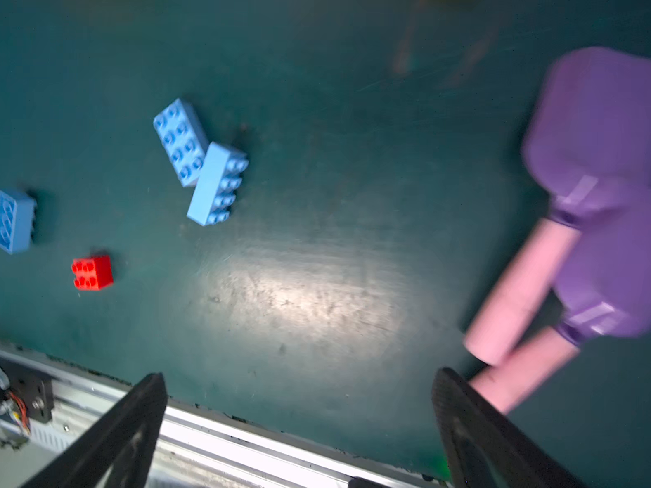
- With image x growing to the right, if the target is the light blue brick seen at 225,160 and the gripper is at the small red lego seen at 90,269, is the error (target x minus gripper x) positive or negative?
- positive
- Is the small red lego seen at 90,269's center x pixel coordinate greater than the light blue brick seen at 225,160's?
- no
